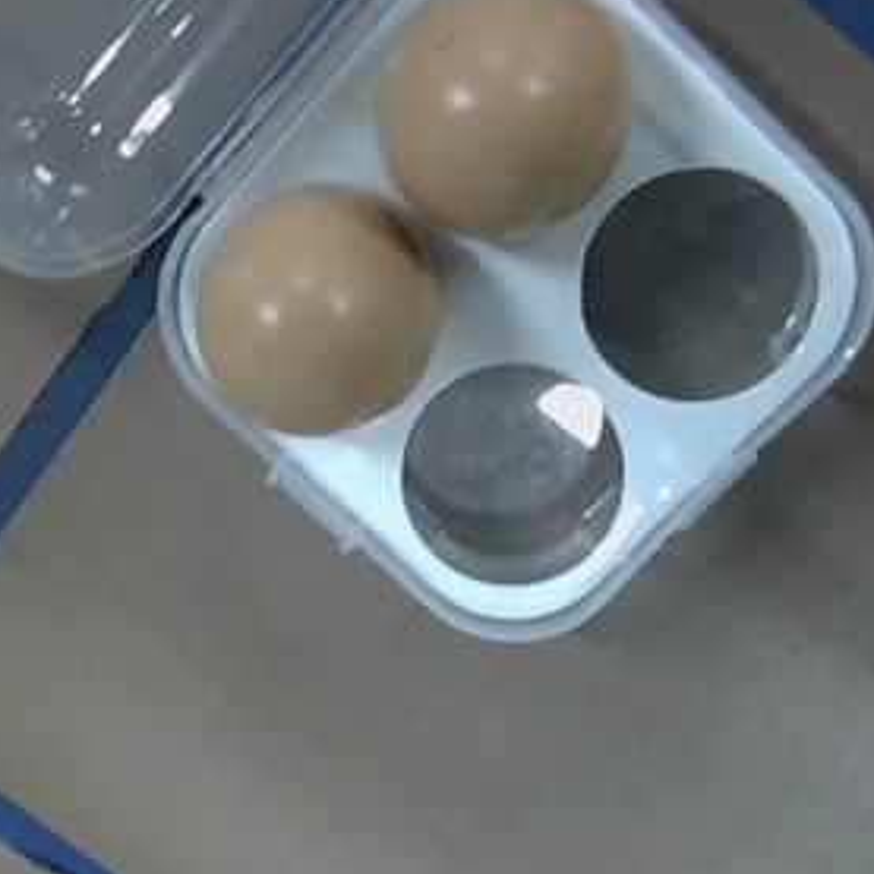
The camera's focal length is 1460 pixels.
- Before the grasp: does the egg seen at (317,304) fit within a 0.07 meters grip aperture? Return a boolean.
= true
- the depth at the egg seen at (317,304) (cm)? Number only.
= 24
